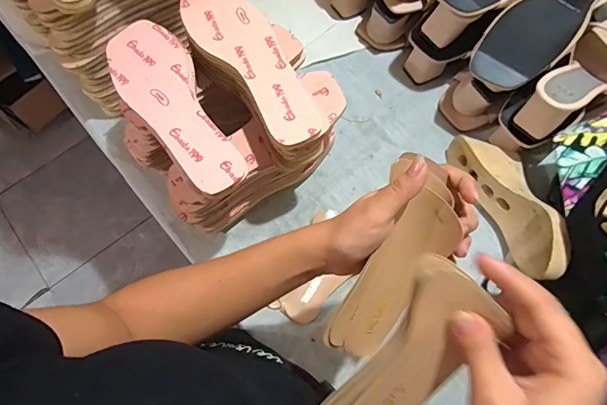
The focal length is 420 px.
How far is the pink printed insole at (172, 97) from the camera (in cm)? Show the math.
Edge pixels: (128, 26), (217, 193)
True size ≈ 20.5 cm
Size in pixels = √((217 - 128)² + (193 - 26)²) = 189 px
Depth = focal length × true size / size in pixels = 420 × 20.5 / 189 = 45.6 cm
